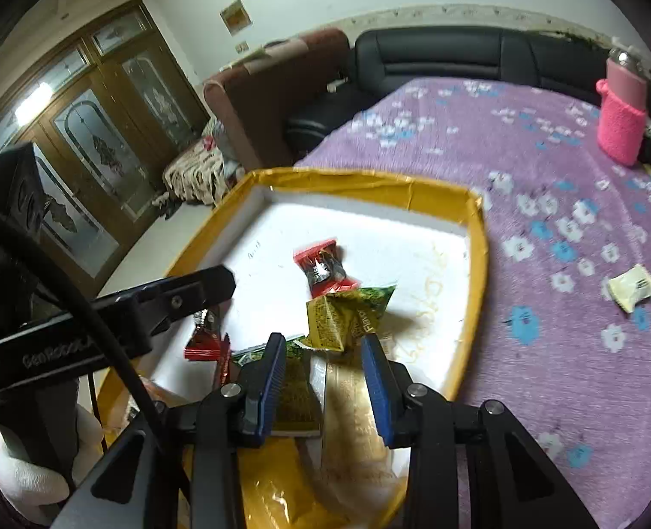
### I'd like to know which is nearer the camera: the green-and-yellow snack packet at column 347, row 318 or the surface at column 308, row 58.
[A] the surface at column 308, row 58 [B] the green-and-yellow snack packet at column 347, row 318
B

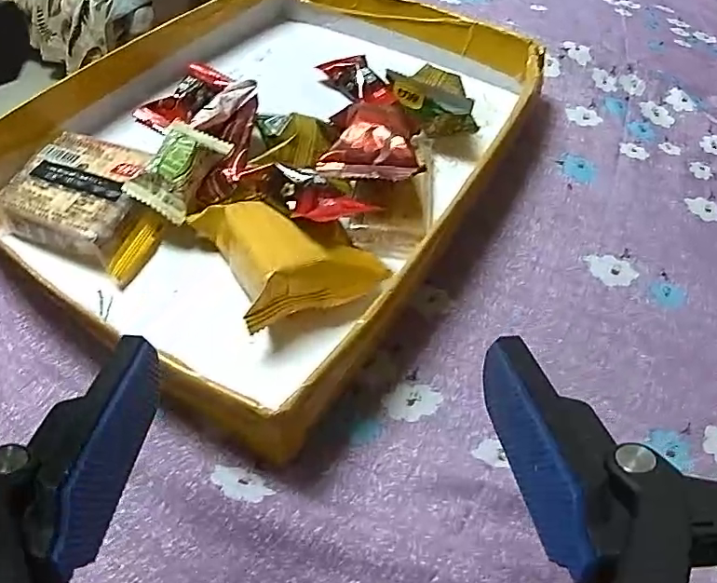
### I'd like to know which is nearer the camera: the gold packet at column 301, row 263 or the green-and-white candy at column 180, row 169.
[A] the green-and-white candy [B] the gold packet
B

